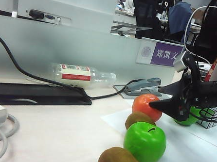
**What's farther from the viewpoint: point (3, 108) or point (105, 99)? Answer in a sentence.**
Seen from the camera, of point (3, 108) and point (105, 99) the further one is point (105, 99).

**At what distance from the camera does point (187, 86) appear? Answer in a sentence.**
In this image, the depth of point (187, 86) is roughly 48.4 centimetres.

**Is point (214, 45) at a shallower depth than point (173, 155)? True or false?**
false

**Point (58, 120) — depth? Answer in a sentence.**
From the viewpoint of this photo, point (58, 120) is 49.3 centimetres away.

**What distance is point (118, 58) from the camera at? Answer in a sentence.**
The distance between the camera and point (118, 58) comes out to 72.6 centimetres.

